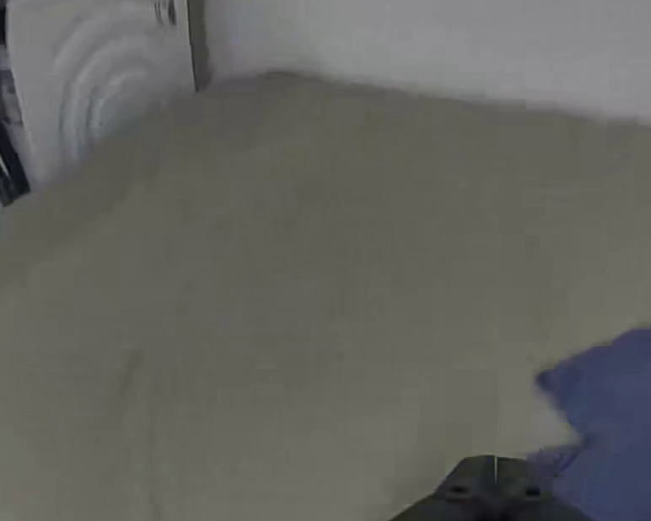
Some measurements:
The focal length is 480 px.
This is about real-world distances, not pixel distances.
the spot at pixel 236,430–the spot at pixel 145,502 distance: 9 cm
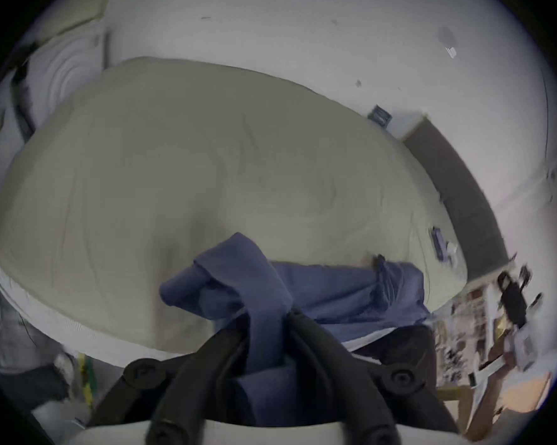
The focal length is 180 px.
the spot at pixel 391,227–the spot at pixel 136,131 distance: 72 cm
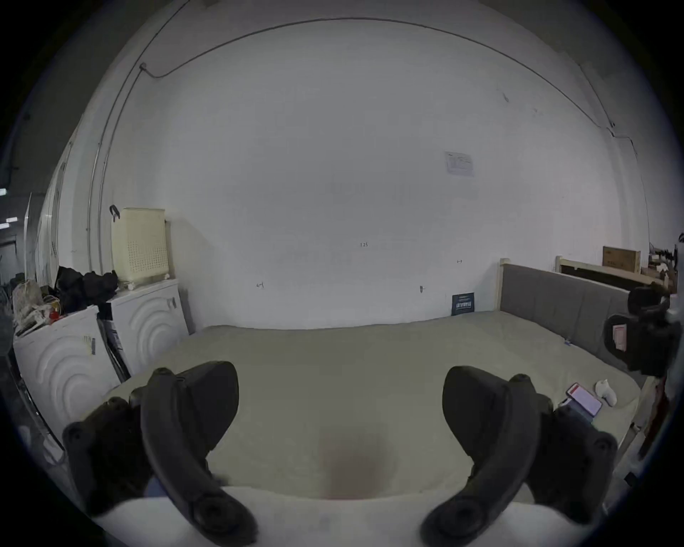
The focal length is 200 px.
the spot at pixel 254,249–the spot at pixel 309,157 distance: 63 cm
